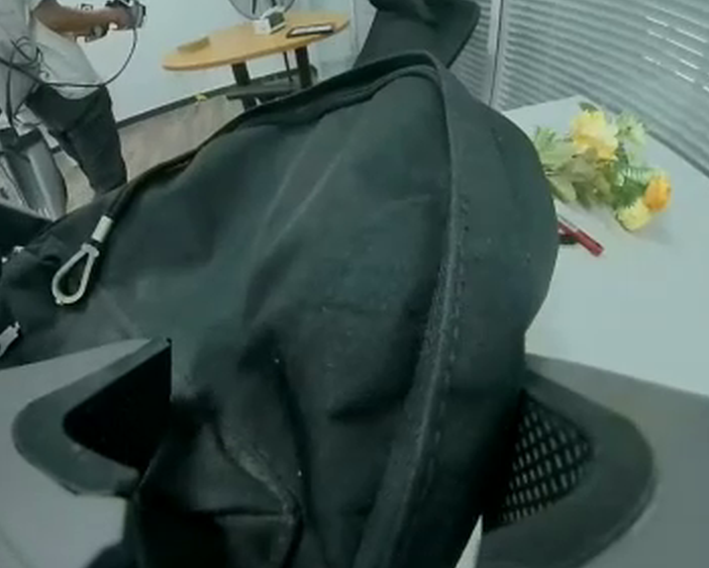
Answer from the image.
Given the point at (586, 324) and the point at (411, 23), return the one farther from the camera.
The point at (411, 23) lies farther out.
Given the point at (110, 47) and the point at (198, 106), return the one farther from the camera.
The point at (198, 106) lies farther out.
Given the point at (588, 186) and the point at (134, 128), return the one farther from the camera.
The point at (134, 128) lies farther out.
